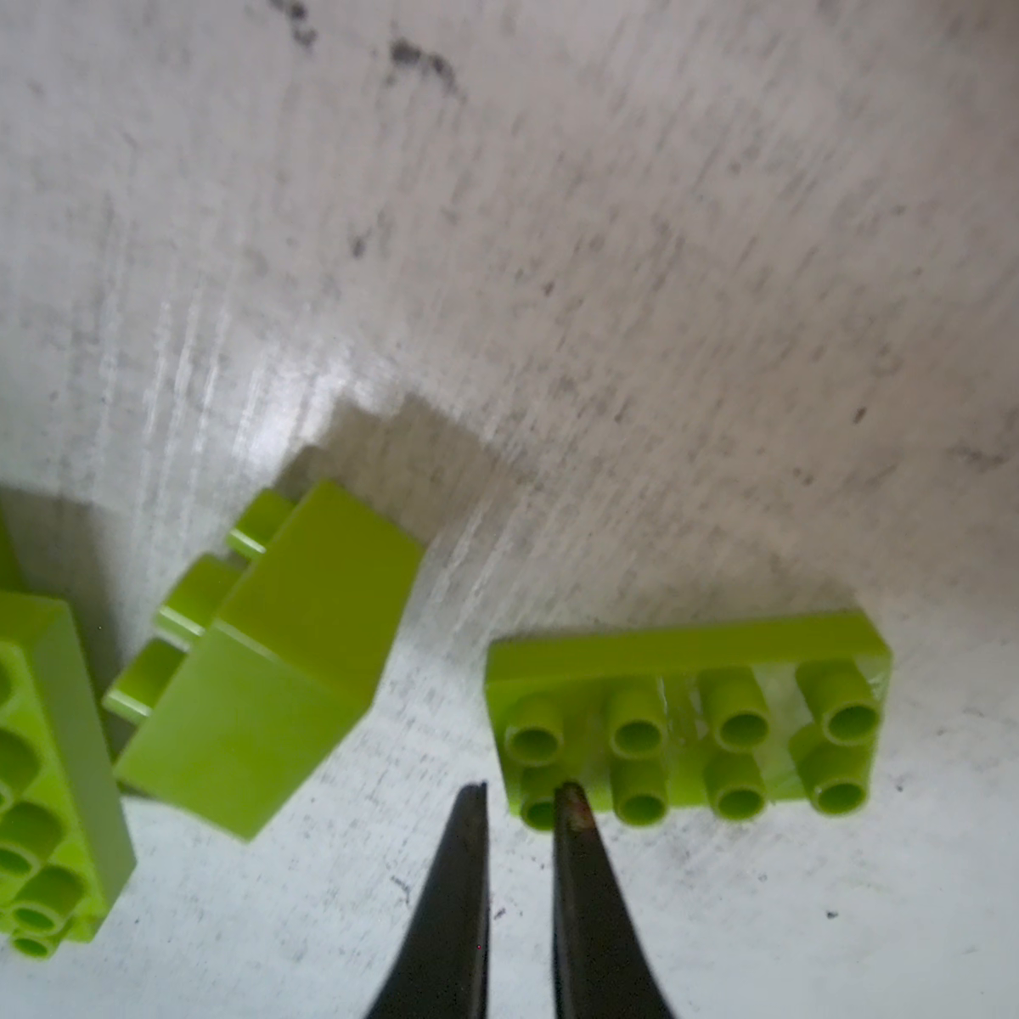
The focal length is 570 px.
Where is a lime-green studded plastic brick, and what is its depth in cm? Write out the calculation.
Position in the image: (733, 716)
Endpoints: (496, 742), (881, 710)
Span in the image = √((881 - 496)² + (742 - 710)²) = 386 px
Actual span ≈ 6.2 cm
Depth = focal length × actual span / span in the image = 570 × 6.2 / 386 = 9.2 cm
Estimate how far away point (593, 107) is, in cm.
6.8
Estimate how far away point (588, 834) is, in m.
0.083
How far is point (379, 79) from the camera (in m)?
0.067
